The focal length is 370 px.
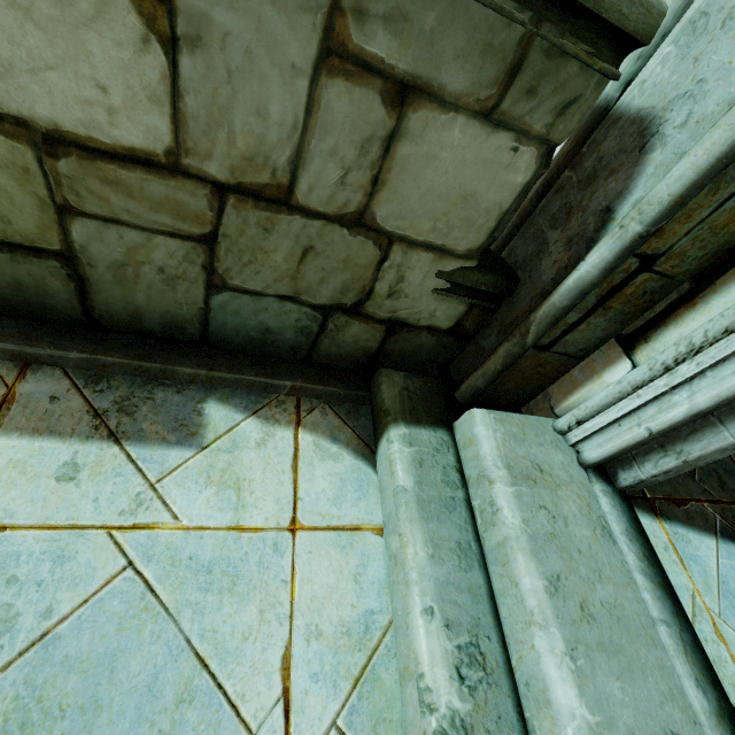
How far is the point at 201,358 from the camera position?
1640 millimetres

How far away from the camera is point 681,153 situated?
1.01 metres

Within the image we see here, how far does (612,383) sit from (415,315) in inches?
33.1

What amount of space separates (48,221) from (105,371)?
59 centimetres

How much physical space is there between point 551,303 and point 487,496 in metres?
0.74

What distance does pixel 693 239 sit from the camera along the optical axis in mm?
1138

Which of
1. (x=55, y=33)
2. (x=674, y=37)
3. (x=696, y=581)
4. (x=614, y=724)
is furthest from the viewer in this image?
(x=696, y=581)

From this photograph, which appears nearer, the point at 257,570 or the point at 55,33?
the point at 55,33

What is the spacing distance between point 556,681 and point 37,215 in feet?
6.69

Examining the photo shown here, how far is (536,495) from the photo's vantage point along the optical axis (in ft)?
4.42

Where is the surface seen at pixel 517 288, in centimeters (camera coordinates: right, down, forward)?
(63, -33, 155)

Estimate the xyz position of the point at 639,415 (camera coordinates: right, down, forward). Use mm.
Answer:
(997, 175, 1349)

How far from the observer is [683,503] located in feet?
5.79

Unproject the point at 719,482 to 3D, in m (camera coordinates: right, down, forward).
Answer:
(1.88, 0.62, 1.97)

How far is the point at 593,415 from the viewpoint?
57.6 inches

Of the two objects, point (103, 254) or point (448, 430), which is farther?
point (448, 430)

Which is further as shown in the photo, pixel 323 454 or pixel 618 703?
pixel 323 454

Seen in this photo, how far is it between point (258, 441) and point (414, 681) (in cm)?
98

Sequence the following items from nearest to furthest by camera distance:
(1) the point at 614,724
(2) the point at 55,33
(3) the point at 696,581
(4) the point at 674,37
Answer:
(2) the point at 55,33 < (1) the point at 614,724 < (4) the point at 674,37 < (3) the point at 696,581

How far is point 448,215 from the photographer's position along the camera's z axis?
1.25 meters

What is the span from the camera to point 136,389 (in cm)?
150

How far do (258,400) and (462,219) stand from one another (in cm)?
113

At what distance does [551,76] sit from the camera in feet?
3.14
